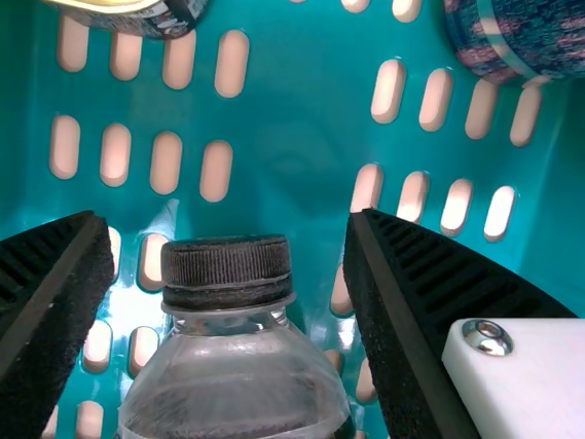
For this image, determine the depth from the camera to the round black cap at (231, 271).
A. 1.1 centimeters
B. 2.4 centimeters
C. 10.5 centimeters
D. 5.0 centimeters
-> C
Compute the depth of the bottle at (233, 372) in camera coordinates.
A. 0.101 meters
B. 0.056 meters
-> A
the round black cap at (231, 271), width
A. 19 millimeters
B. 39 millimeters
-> A
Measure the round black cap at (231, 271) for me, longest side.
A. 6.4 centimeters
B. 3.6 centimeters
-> B
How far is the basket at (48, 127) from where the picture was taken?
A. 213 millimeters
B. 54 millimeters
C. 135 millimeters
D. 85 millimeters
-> C
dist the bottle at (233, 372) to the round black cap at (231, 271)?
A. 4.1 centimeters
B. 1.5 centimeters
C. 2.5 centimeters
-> C
